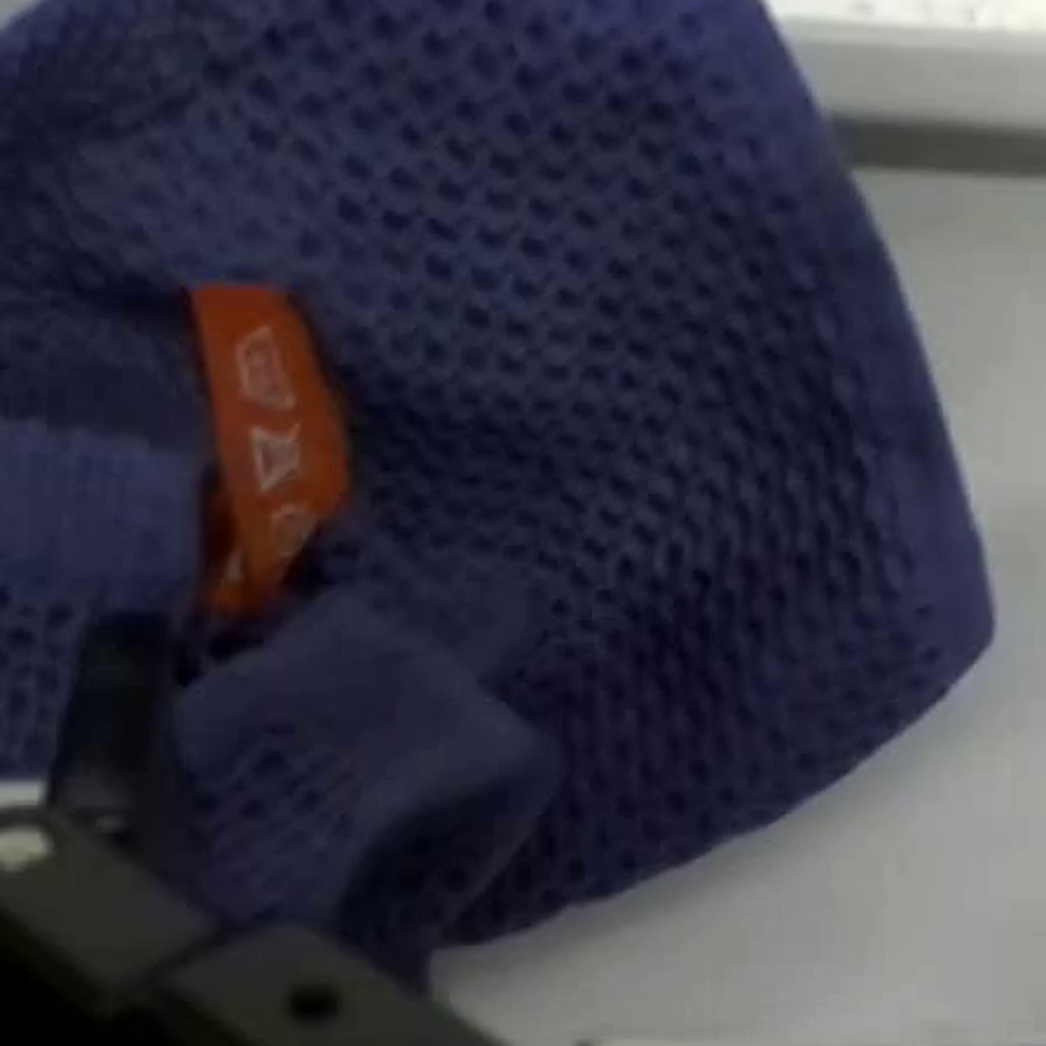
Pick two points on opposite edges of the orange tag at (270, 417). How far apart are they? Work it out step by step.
Physical span: about 3.8 cm
Opposite edges: (267, 289), (276, 603)
Span in pixels = sqrt((276 - 267)^2 + (603 - 289)^2) = 314 px
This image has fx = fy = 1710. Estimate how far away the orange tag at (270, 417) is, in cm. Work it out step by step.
Depth = focal length * physical span / span in pixels = 1710 * 3.8 / 314 = 20.7 cm
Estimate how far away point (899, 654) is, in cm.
21.3
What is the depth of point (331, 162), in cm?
19.5
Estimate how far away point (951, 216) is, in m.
0.236
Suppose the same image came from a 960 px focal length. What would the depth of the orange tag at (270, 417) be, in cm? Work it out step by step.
Depth = focal length * physical span / span in pixels = 960 * 3.8 / 314 = 11.6 cm
